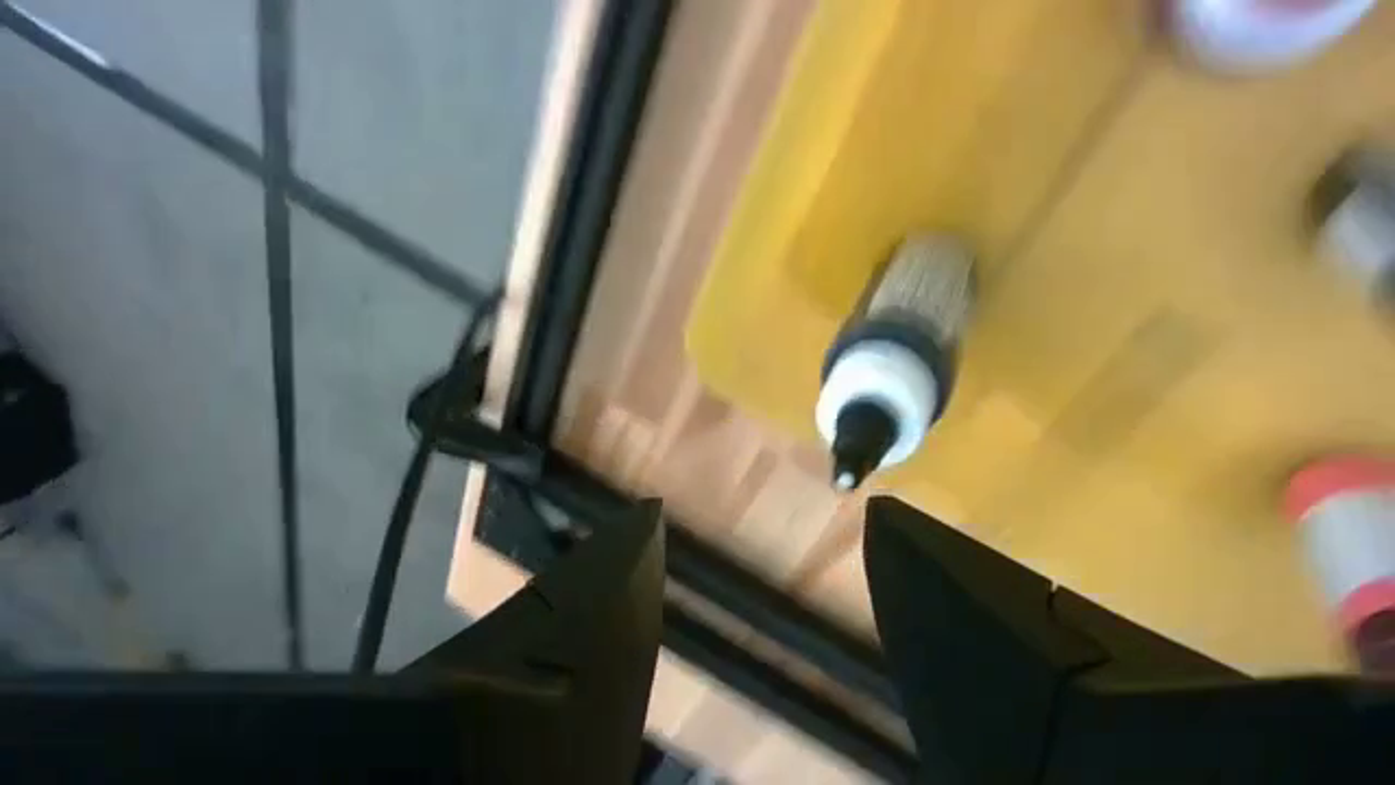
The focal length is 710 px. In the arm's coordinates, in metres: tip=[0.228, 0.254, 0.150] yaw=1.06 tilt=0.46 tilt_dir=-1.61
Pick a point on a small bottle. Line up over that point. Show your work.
Small bottle: pixel (890, 391)
Going straight down, the gripper lands at: (894, 290)
Error right in the image ≈ 0.006 m
Error up in the image ≈ -0.013 m
Image right, in the arm's axes = (cos(yaw), sin(yaw)) = (cos(1.06), sin(1.06)) = (0.489, 0.872)
Image up, in the arm's axes = (-sin(yaw), cos(yaw)) = (-0.872, 0.489)
Move = error right × image right + error up × image up = 0.006 × (0.489, 0.872) + (-0.013) × (-0.872, 0.489) = (0.014, -0.001) m
Target = tip + move = (0.228, 0.254) + (0.014, -0.001) = (0.242, 0.253) m
Length of the move = √(0.014² + (-0.001)²) = 0.014 m
Already lined up (within 0.02 m)? 0.014 < 0.02, so yes
